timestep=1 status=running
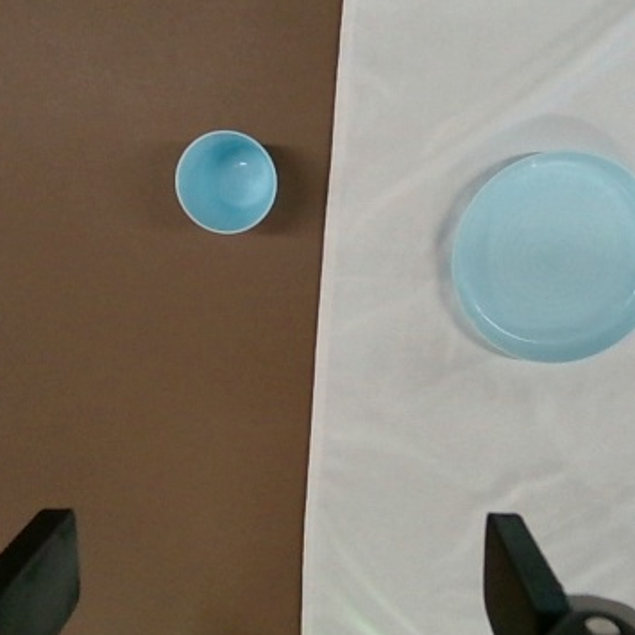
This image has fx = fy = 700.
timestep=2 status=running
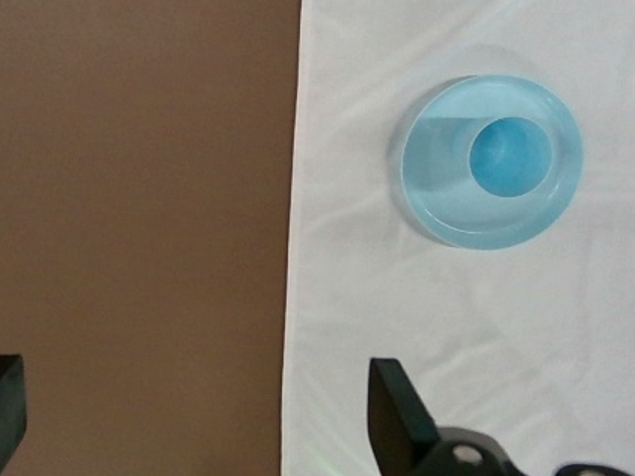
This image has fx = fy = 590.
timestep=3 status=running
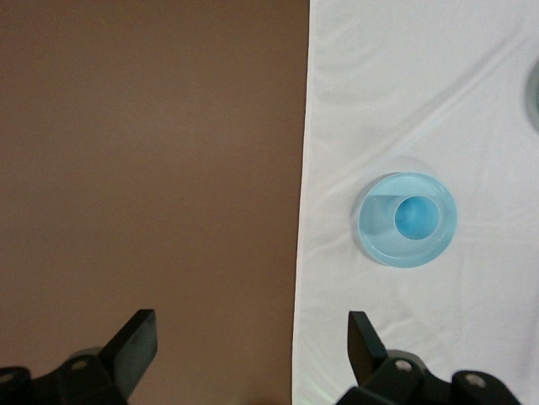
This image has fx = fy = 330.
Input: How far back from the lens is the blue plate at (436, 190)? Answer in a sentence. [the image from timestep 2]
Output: The range from the camera to the blue plate at (436, 190) is 61.7 centimetres.
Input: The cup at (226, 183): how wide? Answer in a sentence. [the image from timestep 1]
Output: The real-world width of the cup at (226, 183) is close to 8.4 centimetres.
